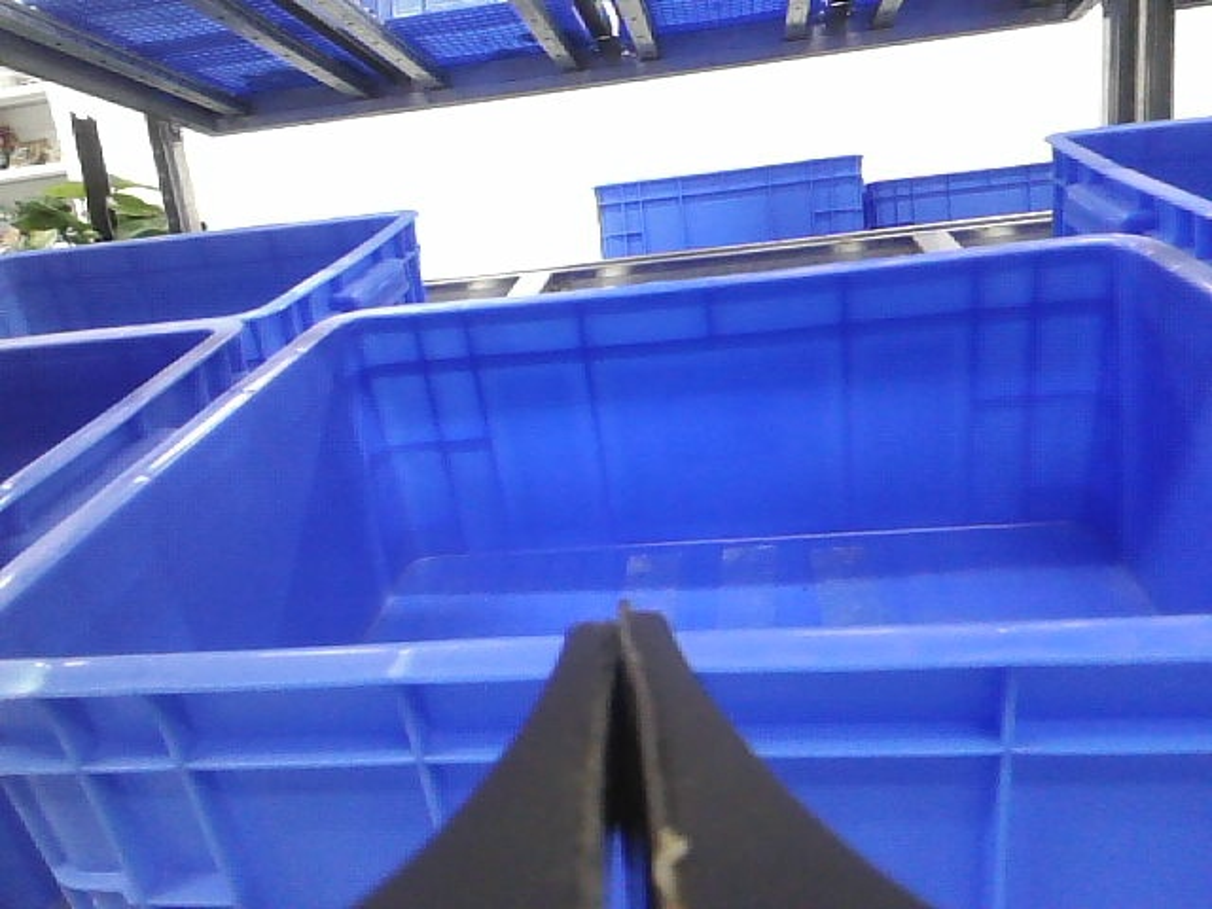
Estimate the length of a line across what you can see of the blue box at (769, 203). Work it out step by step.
True span: about 41.6 cm
Edge pixels: (601, 223), (862, 192)
Span in the image = sqrt((862 - 601)^2 + (223 - 192)^2) = 263 px
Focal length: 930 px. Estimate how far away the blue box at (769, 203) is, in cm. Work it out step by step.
Distance from the camera = focal length * true span / span in the image = 930 * 41.6 / 263 = 147.1 cm
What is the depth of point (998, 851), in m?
0.225
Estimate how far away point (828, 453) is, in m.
0.518
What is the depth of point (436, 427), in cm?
54.0
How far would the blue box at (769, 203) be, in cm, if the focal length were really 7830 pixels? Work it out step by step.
Distance from the camera = focal length * true span / span in the image = 7830 * 41.6 / 263 = 1238.5 cm
